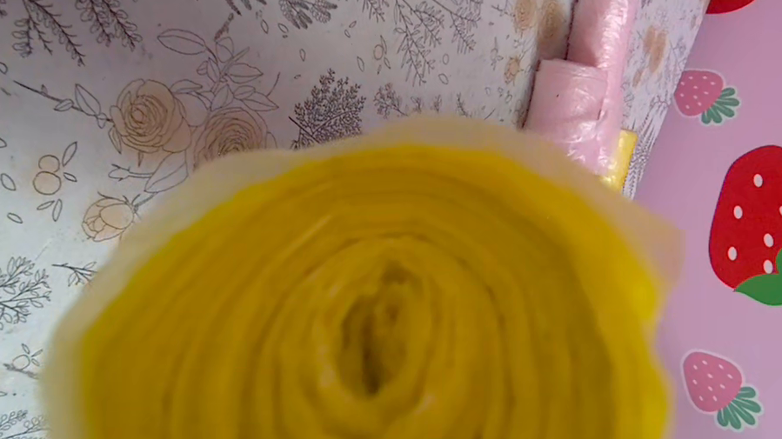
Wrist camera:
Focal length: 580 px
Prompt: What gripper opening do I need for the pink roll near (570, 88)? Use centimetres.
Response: 5 centimetres.

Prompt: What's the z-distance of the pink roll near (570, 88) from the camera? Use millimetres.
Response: 420 millimetres.

